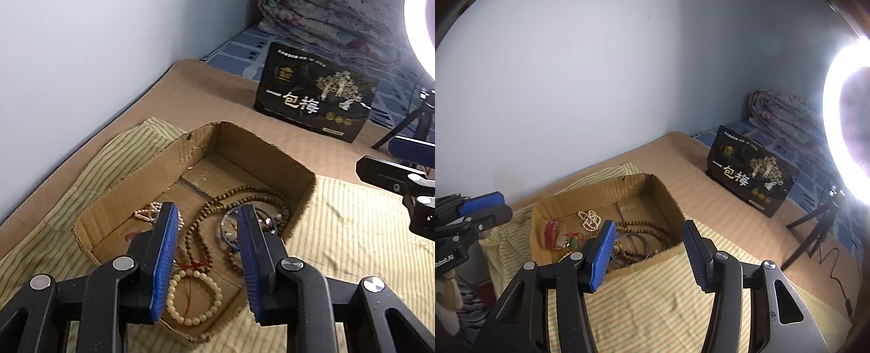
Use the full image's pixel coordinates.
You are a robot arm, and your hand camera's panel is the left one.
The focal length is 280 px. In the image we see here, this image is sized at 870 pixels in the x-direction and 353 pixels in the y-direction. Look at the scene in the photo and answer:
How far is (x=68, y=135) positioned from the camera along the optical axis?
37.7 cm

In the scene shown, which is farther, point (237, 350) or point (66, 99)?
point (66, 99)

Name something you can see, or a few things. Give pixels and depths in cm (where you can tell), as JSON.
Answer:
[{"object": "long brown bead necklace", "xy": [244, 197]}, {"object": "folded quilt", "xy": [330, 17], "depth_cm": 95.4}, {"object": "pale bead bracelet", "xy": [194, 296]}]

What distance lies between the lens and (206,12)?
2.160ft

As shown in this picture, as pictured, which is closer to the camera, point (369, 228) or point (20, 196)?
point (20, 196)

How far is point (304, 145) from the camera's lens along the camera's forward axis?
0.504 meters

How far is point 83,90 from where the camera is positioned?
37.0 cm

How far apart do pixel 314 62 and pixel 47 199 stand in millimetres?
502

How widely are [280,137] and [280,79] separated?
11.5cm

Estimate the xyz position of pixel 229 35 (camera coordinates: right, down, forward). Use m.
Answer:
(0.049, -0.525, 0.939)

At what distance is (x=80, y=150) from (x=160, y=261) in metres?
0.363

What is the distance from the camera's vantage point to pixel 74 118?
0.378 metres

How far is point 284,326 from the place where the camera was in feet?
0.862

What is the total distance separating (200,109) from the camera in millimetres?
522

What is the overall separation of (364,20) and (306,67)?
0.746m

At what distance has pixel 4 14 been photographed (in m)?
0.186

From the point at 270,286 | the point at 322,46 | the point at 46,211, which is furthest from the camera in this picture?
the point at 322,46

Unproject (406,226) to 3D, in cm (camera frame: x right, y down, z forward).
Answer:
(31.8, 9.6, 38.4)
